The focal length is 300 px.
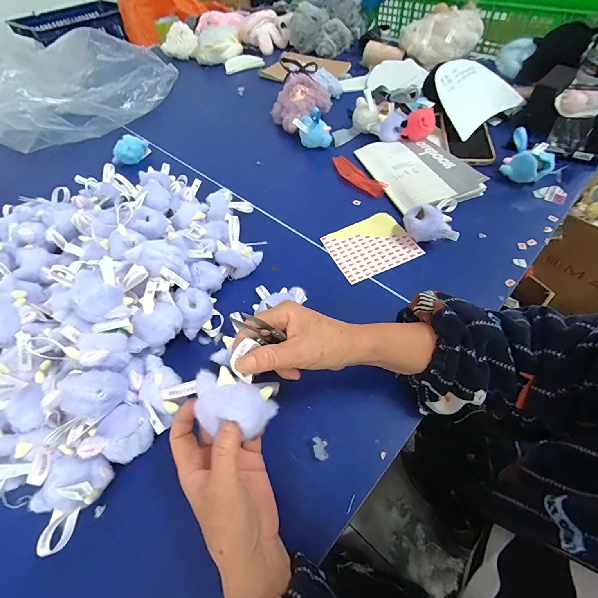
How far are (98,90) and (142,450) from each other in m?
0.848

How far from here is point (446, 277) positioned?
0.417 meters

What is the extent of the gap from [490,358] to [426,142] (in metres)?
0.456

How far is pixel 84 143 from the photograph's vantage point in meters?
0.739

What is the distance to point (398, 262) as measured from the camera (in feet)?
1.421

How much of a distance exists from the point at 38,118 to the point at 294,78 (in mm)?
514

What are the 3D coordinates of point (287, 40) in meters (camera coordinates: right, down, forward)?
(-0.034, -0.760, 0.886)

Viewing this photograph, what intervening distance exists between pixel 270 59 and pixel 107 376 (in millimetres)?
968

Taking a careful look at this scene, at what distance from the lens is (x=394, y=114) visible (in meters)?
0.562

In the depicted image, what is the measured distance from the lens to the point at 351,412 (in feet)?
1.087

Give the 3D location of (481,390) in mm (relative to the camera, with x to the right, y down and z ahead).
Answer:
(169, 84, 278)

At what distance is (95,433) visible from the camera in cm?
30.1

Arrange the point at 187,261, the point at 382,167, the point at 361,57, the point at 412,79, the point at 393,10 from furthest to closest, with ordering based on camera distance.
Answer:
the point at 393,10, the point at 361,57, the point at 412,79, the point at 382,167, the point at 187,261

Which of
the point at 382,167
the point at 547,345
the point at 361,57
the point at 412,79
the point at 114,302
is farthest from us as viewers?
the point at 361,57

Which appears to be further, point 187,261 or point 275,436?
point 187,261

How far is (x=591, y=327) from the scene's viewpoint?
26.4 centimetres

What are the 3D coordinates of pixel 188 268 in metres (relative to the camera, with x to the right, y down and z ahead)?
(-0.145, -0.041, 0.396)

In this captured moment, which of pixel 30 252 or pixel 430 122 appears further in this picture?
pixel 430 122

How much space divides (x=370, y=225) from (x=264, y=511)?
0.393 m

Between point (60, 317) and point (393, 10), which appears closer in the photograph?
point (60, 317)

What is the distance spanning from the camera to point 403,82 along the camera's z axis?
694 millimetres

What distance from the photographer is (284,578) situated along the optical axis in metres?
0.231

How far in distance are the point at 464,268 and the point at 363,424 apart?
264mm
